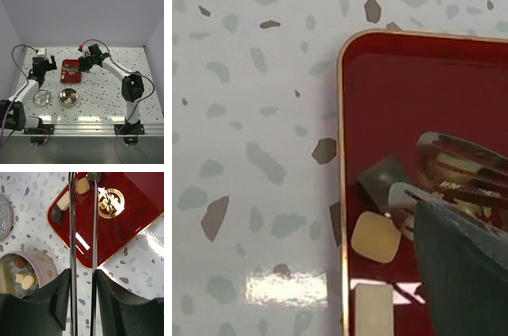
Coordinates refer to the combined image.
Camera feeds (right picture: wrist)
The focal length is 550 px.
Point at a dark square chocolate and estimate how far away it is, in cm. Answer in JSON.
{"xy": [379, 179], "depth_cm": 32.3}
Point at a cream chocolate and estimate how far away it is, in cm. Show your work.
Location: (375, 235)
Endpoints: (353, 230), (398, 245)
Size in the image = √((398 − 353)² + (245 − 230)²) = 47 px
Physical size ≈ 2.8 cm
Distance from the camera = focal length × physical size ÷ size in the image = 550 × 2.8 ÷ 47 = 32.8 cm
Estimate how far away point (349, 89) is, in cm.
36.5
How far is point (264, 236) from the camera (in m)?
0.322
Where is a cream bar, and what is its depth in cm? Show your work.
Location: (373, 319)
Endpoints: (353, 319), (393, 319)
Size in the image = 393 − 353 = 40 px
Physical size ≈ 2.2 cm
Distance from the camera = focal length × physical size ÷ size in the image = 550 × 2.2 ÷ 40 = 30.2 cm
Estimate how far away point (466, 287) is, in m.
0.109
